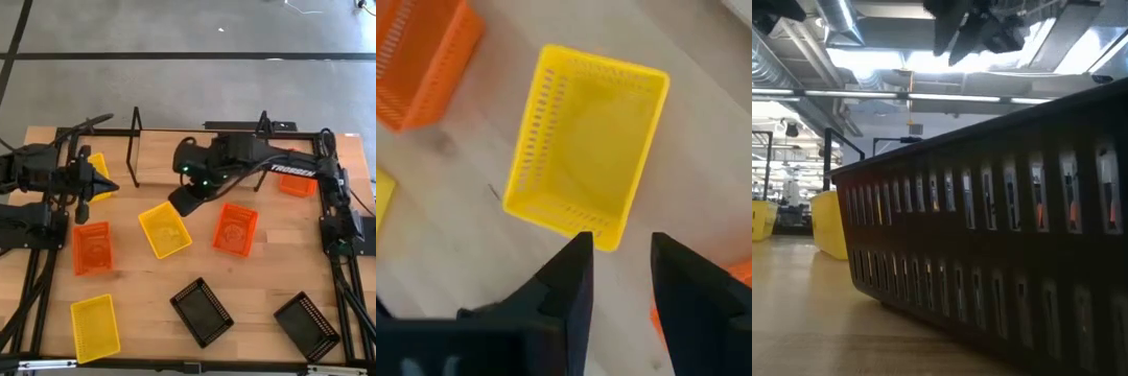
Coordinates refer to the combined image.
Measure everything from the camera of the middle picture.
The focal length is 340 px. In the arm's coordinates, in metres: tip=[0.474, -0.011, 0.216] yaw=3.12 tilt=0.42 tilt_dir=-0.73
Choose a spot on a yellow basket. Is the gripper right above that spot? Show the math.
Yellow basket: at (587, 151)
Going straight down, the gripper lands at: (682, 188)
Gap right in the image: about -0.092 m
Gap up in the image: about 0.035 m
Image right, in the arm's axes = (cos(yaw), sin(yaw)) = (cos(3.12), sin(3.12)) = (-1.000, 0.022)
Image up, in the arm's axes = (-sin(yaw), cos(yaw)) = (-0.022, -1.000)
Move = gap right * image right + gap up * image up = -0.092 * (-1.000, 0.022) + 0.035 * (-0.022, -1.000) = (0.091, -0.037) m
Goal = tip + move = (0.474, -0.011) + (0.091, -0.037) = (0.565, -0.048) m
Distance to move = sqrt(0.091^2 + (-0.037)^2) = 0.098 m
Lined up (within 0.02 m)? 0.098 >= 0.02, so no
